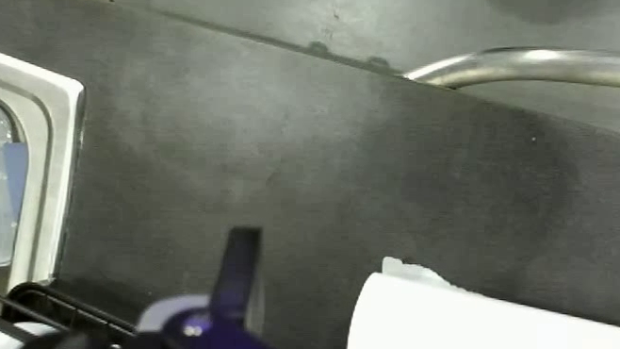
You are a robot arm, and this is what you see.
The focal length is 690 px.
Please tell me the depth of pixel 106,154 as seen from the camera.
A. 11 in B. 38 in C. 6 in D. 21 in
D. 21 in
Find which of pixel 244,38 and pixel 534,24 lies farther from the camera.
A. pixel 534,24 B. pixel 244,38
A. pixel 534,24
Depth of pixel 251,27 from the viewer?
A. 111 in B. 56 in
B. 56 in
